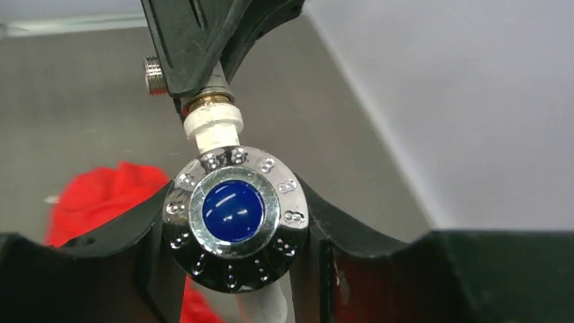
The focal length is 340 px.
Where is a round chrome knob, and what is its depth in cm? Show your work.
Pixel: (234, 212)
Endpoints: (185, 270), (287, 167)
Size in the image = √((287 - 185)² + (270 - 167)²) = 145 px
Actual size ≈ 4.1 cm
Distance from the camera = focal length × actual size / size in the image = 340 × 4.1 / 145 = 9.6 cm
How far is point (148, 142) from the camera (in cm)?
56.5
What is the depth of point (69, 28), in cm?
67.8
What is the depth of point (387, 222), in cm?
58.4
